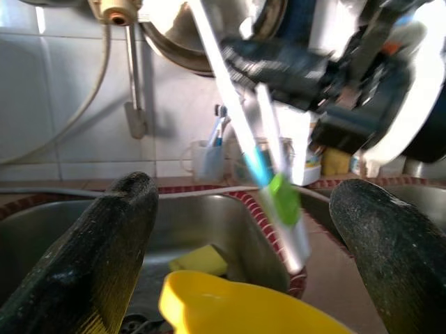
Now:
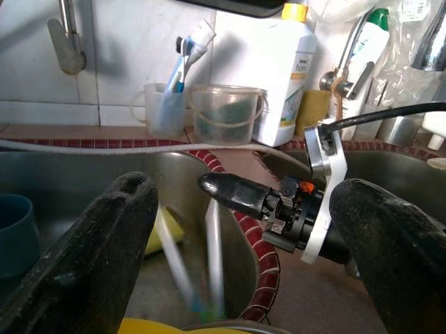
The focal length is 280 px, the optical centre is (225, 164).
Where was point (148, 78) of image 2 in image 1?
[193, 137]
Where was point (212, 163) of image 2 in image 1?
[248, 202]
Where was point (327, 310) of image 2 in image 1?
[346, 304]
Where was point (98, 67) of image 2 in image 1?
[155, 132]
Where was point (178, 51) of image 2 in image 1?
[216, 115]
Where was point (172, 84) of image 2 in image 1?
[212, 140]
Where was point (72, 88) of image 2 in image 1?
[136, 149]
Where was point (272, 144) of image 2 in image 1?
[300, 183]
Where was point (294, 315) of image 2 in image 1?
[317, 306]
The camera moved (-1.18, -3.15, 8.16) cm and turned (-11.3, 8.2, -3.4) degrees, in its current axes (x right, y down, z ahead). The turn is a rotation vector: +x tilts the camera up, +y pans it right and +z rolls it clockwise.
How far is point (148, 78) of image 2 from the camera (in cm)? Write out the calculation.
Same point in image 1: (193, 137)
Lens distortion: small
Without the rotation = (193, 137) rotated by (11.3, -8.2, 3.4) degrees = (153, 75)
Shift in x = 153 - 148 = 5 px, too small to triangulate
Estimated depth: about 48.8 cm
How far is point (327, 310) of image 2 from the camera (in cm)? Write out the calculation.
Same point in image 1: (346, 304)
Lens distortion: small
Without the rotation = (346, 304) rotated by (11.3, -8.2, 3.4) degrees = (288, 241)
Shift in y = 241 - 310 = -69 px
Pixels from centre = 241 - 164 = 77 px
Depth = (focal length * move down - pixels from centre * move ahead) / shift = (280 * (-3.15) - 77 * 8.16) / (-69) = (-882 - 628.32) / (-69) = -1510.32 / (-69) = 21.9 cm
